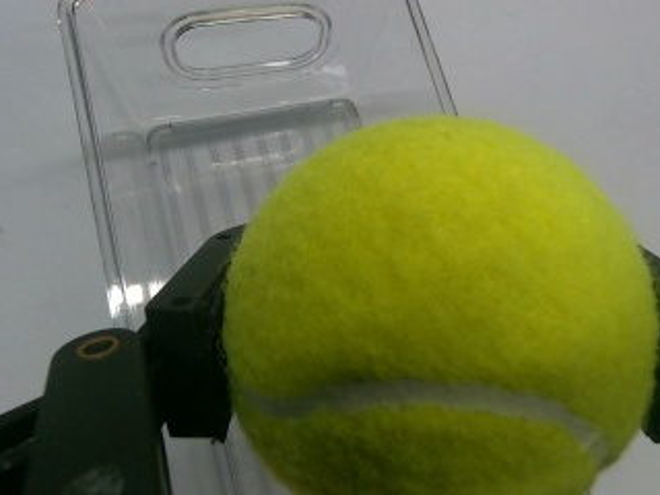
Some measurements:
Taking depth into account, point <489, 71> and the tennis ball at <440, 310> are 0.213 m apart.
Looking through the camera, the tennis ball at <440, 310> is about 0.052 m away.
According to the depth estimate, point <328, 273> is 0.056 m from the camera.
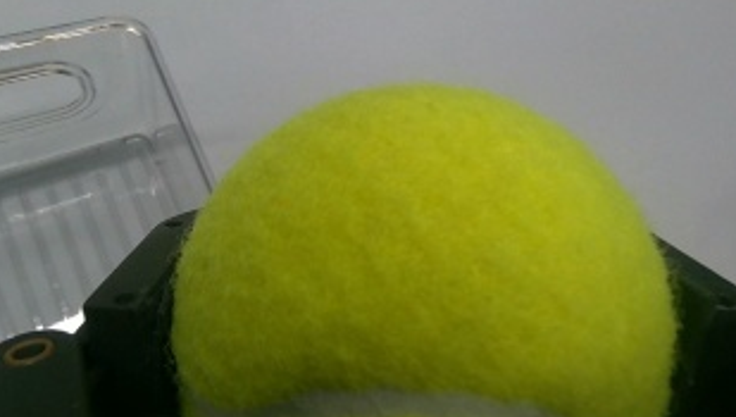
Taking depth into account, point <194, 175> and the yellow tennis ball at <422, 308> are 0.200 m apart.
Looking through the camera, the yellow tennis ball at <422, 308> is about 0.052 m away.
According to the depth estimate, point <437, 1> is 0.312 m from the camera.
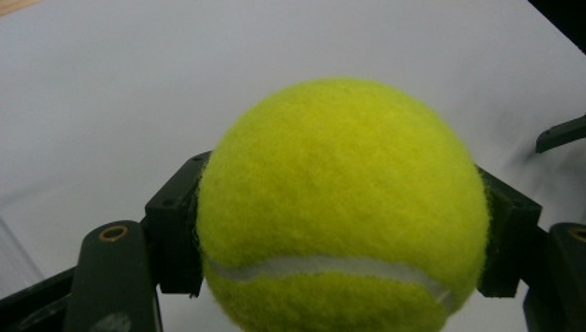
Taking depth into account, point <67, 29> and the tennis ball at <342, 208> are 0.268 m apart.
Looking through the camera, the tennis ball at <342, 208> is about 0.052 m away.
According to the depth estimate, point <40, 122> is 0.199 m from the camera.
